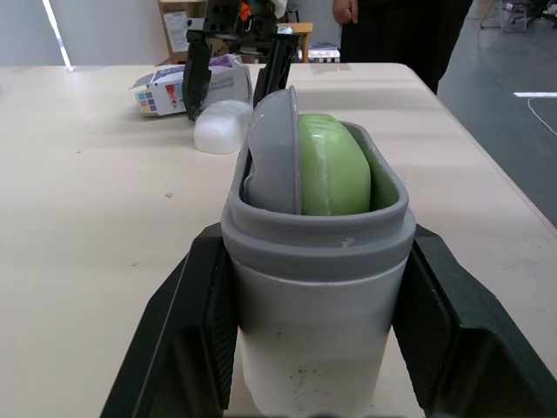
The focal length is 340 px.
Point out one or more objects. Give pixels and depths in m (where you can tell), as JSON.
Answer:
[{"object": "green soap bar", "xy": [330, 166], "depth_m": 0.074}, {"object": "opened soap pack", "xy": [178, 87]}]

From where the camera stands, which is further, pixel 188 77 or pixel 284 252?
pixel 188 77

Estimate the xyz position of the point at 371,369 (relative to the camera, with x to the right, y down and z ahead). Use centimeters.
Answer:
(2.2, 4.0, 8.5)

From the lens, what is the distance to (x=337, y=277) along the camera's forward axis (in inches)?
2.57

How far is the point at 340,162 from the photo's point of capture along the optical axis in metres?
0.075

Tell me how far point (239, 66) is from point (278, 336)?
12.92 inches

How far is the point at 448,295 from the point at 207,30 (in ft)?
1.020

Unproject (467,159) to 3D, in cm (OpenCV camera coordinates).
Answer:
(16.7, -4.3, 30.7)

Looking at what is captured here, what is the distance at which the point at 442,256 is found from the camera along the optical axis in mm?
70

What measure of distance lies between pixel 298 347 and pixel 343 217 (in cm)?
3.3

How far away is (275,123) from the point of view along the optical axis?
0.243 feet

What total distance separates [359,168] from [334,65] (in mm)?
594

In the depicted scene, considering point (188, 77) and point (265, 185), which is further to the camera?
point (188, 77)

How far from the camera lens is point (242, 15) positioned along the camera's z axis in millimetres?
290

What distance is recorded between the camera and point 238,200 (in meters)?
0.070

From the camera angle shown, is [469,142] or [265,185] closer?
[265,185]

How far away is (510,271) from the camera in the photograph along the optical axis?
193mm

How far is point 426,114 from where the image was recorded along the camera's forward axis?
39.9 centimetres
